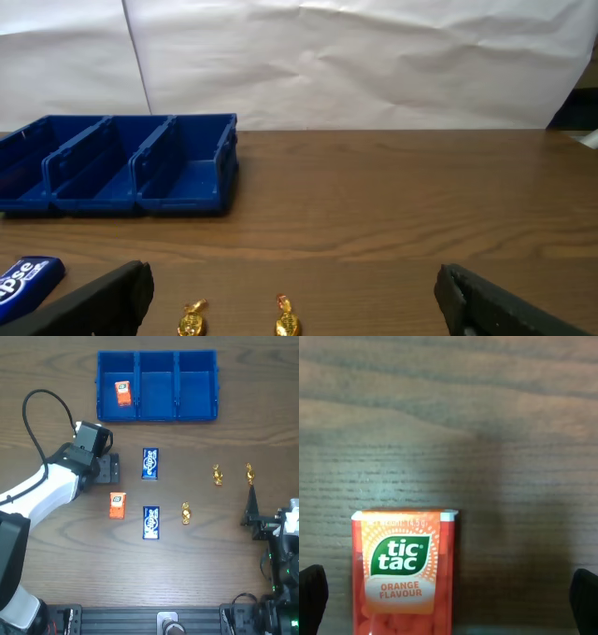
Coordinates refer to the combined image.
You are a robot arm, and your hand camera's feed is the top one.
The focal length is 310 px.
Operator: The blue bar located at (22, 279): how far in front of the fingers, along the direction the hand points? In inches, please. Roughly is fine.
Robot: 5 inches
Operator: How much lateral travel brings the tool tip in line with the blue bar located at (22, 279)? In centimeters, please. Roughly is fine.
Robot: 25 centimeters left
